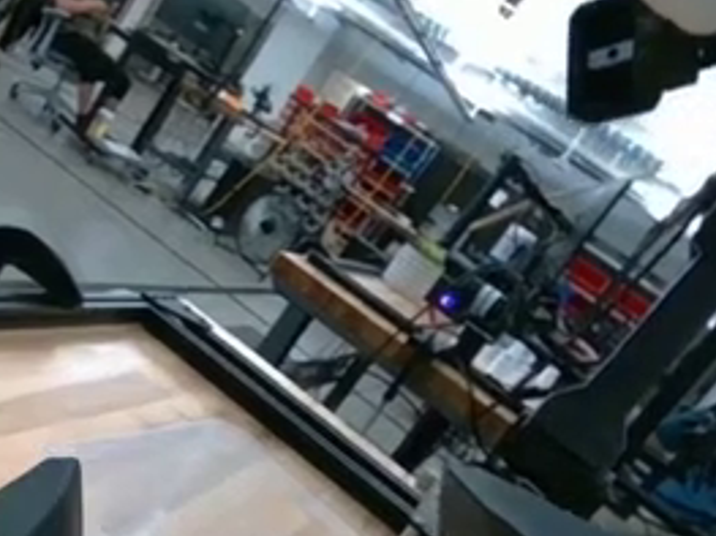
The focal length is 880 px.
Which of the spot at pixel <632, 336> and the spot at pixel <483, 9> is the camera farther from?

the spot at pixel <483, 9>

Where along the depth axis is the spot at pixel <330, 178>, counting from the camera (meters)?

4.63 m

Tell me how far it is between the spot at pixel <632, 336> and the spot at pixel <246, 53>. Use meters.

4.26 m

